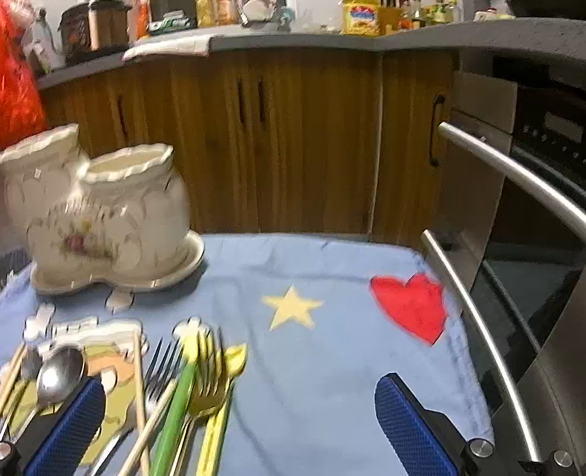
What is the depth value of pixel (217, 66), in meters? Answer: 0.925
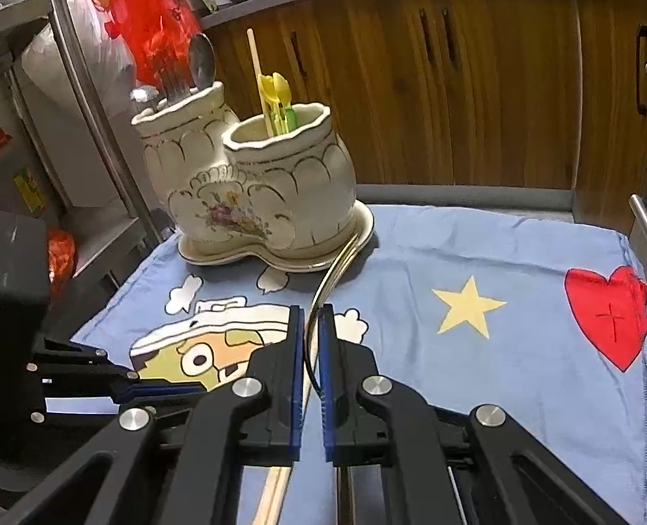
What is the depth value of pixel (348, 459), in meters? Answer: 0.069
